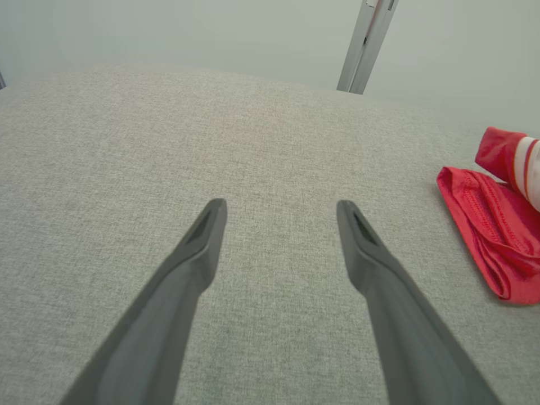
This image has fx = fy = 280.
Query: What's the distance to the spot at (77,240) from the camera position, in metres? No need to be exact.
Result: It's 0.18 metres away.
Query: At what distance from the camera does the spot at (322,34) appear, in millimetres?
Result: About 643 millimetres from the camera.
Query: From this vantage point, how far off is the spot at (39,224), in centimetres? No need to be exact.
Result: Around 18 centimetres.
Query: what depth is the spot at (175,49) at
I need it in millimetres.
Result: Maybe 693 millimetres.
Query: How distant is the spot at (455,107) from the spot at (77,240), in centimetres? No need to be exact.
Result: Around 91 centimetres, point to point.
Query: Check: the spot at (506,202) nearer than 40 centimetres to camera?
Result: yes
